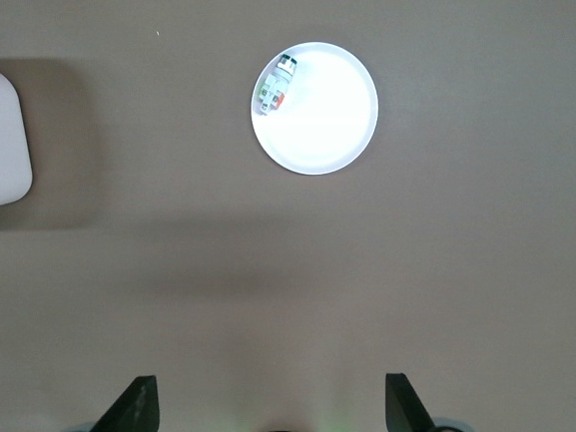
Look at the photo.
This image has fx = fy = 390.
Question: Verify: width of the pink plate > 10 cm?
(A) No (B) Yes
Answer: (B) Yes

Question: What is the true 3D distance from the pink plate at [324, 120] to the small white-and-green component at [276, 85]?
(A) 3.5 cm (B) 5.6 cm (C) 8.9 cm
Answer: (C) 8.9 cm

